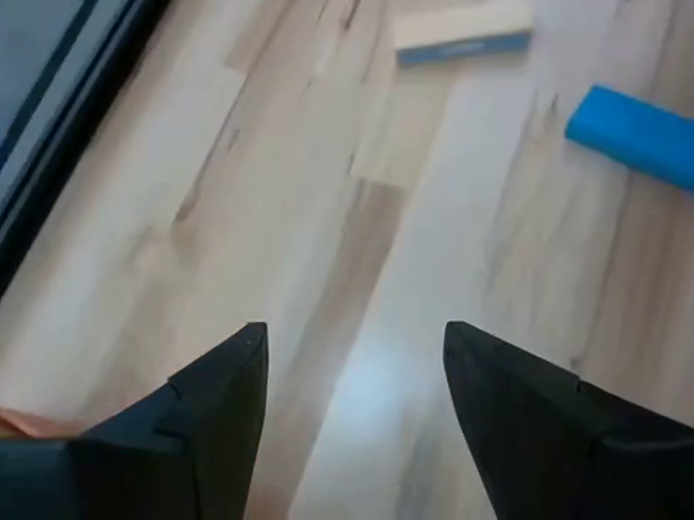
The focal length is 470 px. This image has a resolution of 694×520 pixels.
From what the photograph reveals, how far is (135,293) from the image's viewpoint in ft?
0.877

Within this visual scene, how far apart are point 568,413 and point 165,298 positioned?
238mm

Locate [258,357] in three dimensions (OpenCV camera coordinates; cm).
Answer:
(-1.7, 1.9, 8.8)

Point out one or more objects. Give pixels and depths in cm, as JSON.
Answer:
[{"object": "tan block", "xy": [463, 33], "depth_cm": 27.0}, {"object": "blue block", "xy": [662, 139], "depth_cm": 22.4}]

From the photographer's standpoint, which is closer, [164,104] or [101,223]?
[101,223]

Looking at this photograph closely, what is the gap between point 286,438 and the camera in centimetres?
22.4

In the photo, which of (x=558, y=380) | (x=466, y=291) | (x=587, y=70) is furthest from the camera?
(x=587, y=70)

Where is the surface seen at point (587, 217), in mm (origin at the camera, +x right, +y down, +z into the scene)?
(115, -20, 233)

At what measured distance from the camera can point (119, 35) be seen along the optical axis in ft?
1.051

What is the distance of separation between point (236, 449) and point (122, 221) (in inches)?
9.87

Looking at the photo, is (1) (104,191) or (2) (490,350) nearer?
(2) (490,350)

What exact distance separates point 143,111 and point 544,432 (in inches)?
12.69

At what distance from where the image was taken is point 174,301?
26.1cm

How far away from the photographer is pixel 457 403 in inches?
3.96

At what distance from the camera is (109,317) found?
26.5cm

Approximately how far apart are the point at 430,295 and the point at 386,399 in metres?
0.055

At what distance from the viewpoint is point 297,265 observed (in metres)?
0.254

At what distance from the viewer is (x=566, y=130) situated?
242 mm
